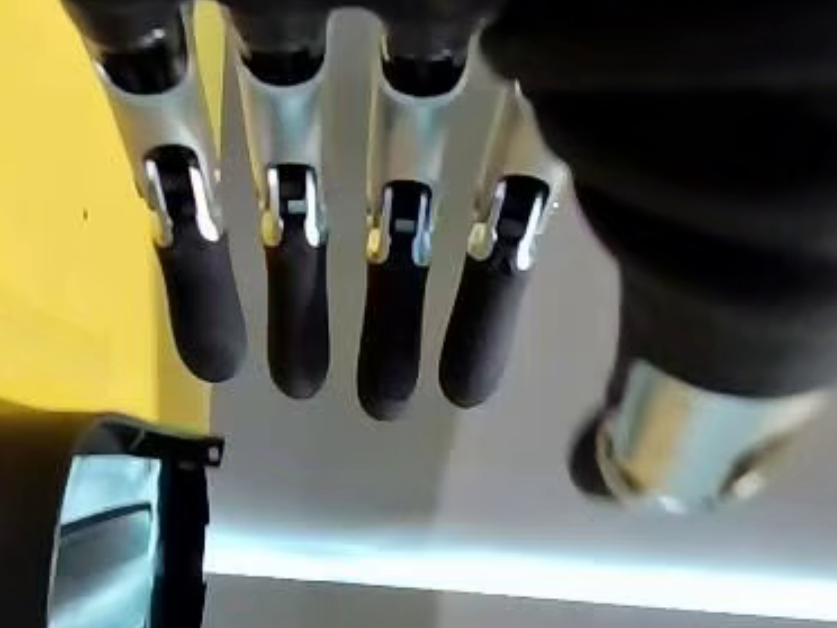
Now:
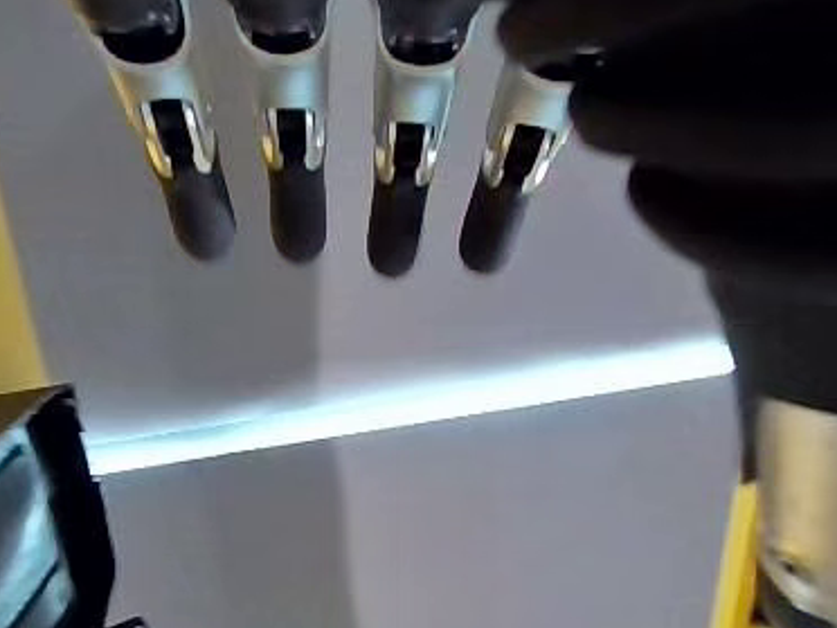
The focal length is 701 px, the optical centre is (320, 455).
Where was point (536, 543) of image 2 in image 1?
out of view
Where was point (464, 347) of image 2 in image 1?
[584, 532]
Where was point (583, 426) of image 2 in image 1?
out of view
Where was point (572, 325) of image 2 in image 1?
[701, 533]
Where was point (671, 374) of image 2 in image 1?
[805, 605]
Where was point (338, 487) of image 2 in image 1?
out of view
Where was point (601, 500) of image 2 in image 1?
out of view
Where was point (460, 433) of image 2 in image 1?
[566, 614]
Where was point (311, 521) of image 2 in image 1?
out of view
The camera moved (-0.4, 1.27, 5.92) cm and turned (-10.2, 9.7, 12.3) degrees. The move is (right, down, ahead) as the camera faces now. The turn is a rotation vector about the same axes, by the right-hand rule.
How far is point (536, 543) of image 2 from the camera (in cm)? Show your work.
Same point in image 1: out of view, so can't triangulate
Depth by eye ≈ 99.0 cm
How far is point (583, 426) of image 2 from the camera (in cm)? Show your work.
Same point in image 1: out of view, so can't triangulate
Depth by eye ≈ 94.2 cm
